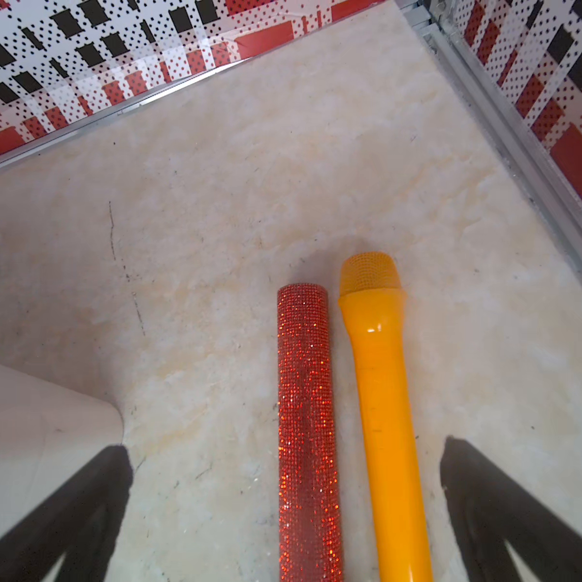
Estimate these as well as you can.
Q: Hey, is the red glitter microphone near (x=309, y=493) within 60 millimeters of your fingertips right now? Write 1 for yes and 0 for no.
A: 0
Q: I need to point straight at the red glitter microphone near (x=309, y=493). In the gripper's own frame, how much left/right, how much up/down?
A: 16 millimeters to the right and 114 millimeters down
